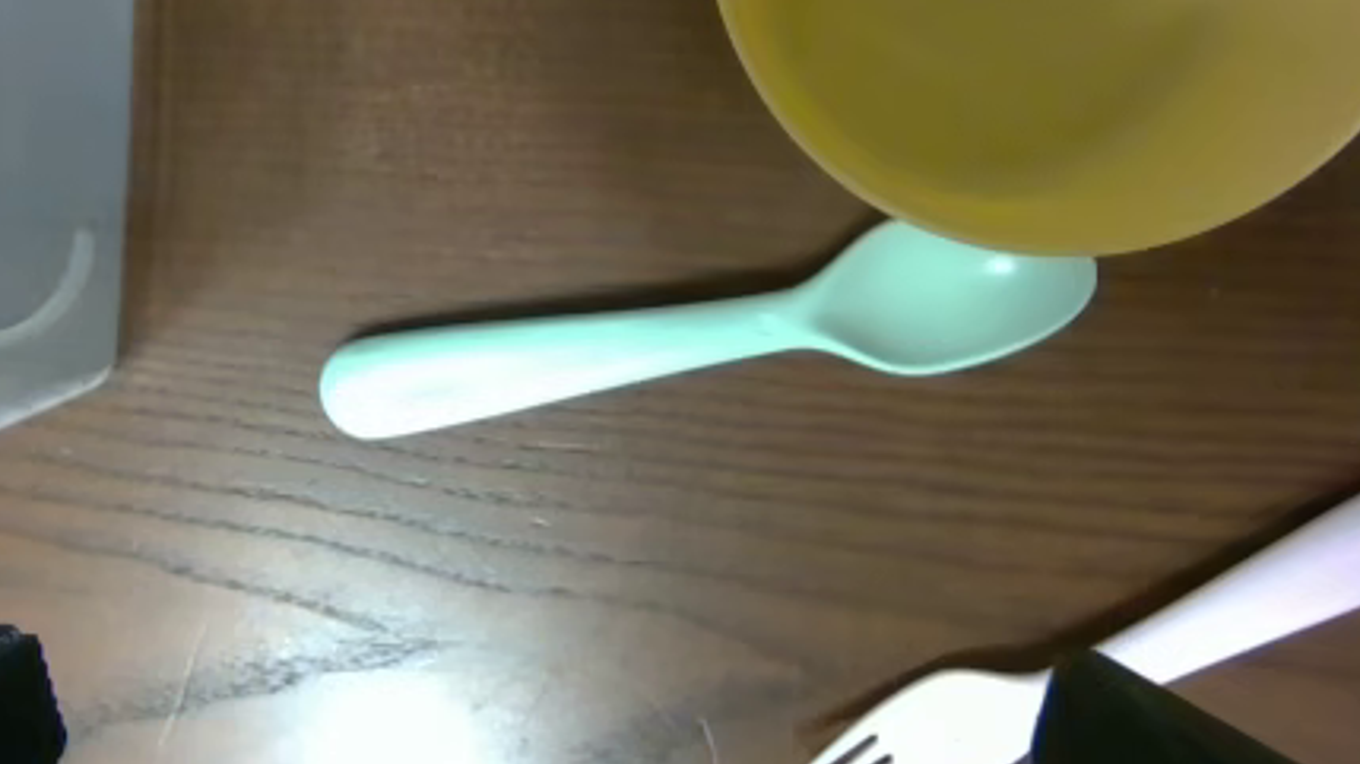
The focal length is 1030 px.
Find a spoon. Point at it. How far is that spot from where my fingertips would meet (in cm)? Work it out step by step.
Where the fingertips would meet: pixel (527, 725), depth ≈ 9.5 cm
Spoon: pixel (924, 305), depth ≈ 20.9 cm
Forward = object depth - fingertip depth = 20.9 - 9.5 = 11.4 cm
Right of the fingertips ≈ 8.0 cm
Down from the fingertips ≈ -4.3 cm
Distance = √(forward² + right² + down²) = √(11.4² + 8.0² + (-4.3)²) = 14.6 cm
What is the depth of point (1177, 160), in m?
0.183
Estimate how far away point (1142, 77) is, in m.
0.203
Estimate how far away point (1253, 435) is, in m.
0.213
